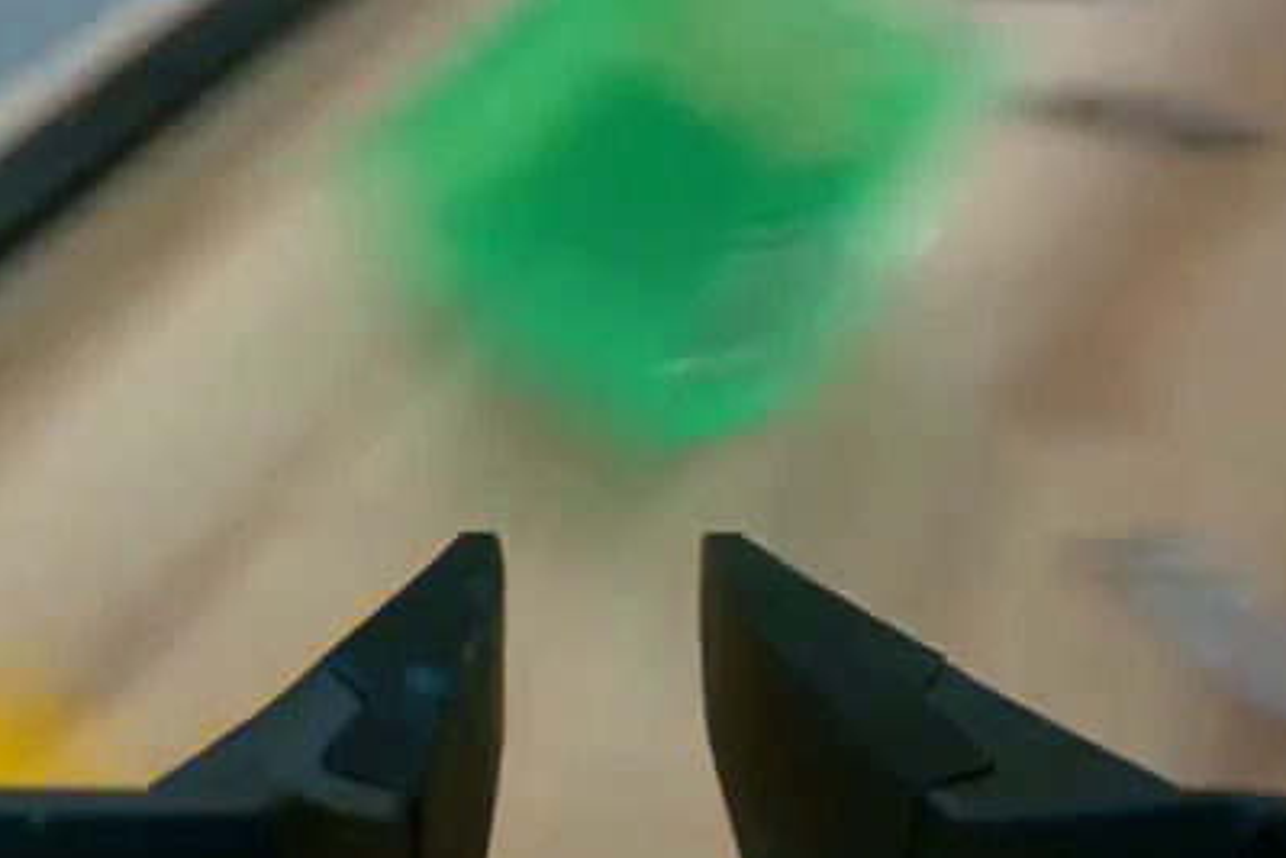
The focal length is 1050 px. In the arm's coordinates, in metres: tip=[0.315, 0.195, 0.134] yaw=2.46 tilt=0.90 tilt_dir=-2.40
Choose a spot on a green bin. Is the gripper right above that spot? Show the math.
Green bin: pixel (672, 153)
Spot straight below the gripper: (443, 824)
Offset right in the image: about 0.064 m
Offset up in the image: about 0.202 m
Image right, in the arm's axes = (cos(yaw), sin(yaw)) = (cos(2.46), sin(2.46)) = (-0.777, 0.630)
Image up, in the arm's axes = (-sin(yaw), cos(yaw)) = (-0.630, -0.777)
Move = offset right * image right + offset up * image up = 0.064 * (-0.777, 0.630) + 0.202 * (-0.630, -0.777) = (-0.177, -0.117) m
Goal = tip + move = (0.315, 0.195) + (-0.177, -0.117) = (0.138, 0.078) m
Length of the move = sqrt((-0.177)^2 + (-0.117)^2) = 0.212 m
Lined up (within 0.02 m)? 0.212 >= 0.02, so no
